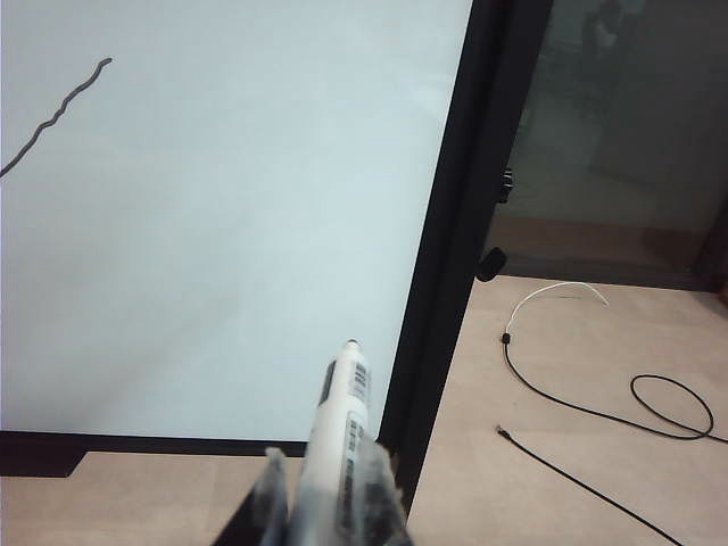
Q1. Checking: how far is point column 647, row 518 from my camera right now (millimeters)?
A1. It's roughly 1191 millimeters from the lens.

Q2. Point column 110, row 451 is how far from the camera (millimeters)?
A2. 371 millimeters from the camera.

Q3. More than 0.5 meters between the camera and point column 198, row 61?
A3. nope

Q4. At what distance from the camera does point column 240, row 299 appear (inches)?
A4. It's roughly 12.9 inches from the lens.

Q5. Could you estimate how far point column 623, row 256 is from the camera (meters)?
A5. Around 2.205 meters.

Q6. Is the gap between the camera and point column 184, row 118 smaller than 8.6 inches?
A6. nope

